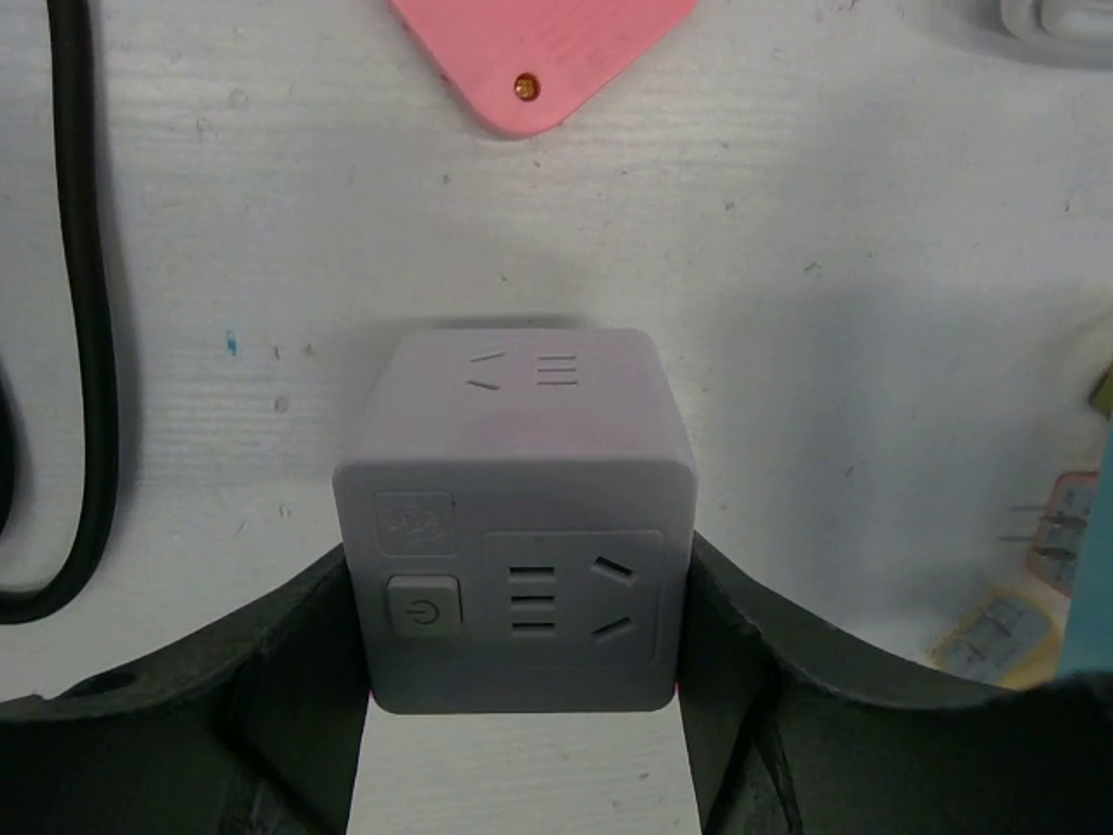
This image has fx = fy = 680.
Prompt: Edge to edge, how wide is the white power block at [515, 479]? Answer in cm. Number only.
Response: 5.6

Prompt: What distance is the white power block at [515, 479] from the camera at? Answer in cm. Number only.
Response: 10.5

